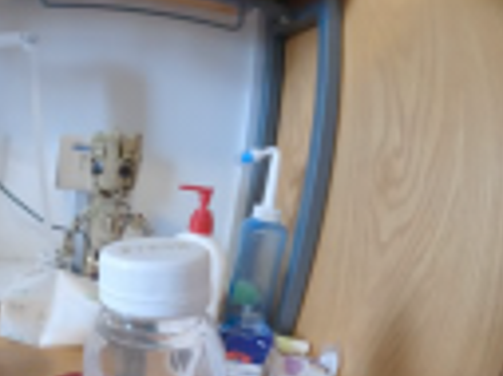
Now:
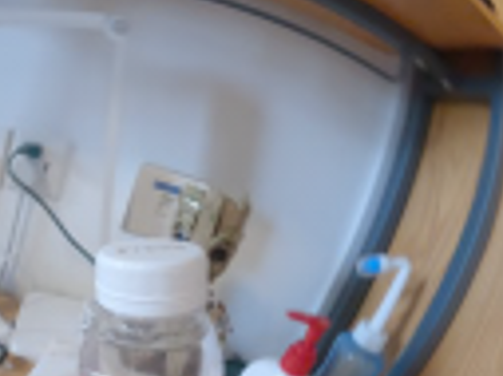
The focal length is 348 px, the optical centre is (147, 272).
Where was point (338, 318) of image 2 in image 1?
hidden
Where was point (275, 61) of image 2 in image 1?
[150, 42]
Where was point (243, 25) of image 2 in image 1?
[122, 21]
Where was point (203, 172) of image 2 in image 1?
[111, 134]
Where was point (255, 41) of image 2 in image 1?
[133, 31]
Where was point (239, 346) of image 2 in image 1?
hidden
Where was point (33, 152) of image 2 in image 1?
out of view
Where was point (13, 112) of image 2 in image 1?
out of view
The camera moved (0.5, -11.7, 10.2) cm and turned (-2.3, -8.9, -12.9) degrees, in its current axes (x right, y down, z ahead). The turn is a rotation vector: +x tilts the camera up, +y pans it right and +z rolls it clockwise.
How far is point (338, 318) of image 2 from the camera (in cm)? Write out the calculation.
Same point in image 1: hidden, so can't triangulate
Estimated depth: about 43.6 cm
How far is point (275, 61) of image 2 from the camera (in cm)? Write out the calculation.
Same point in image 1: (150, 42)
Lens distortion: too large to triangulate
Estimated depth: about 35.9 cm
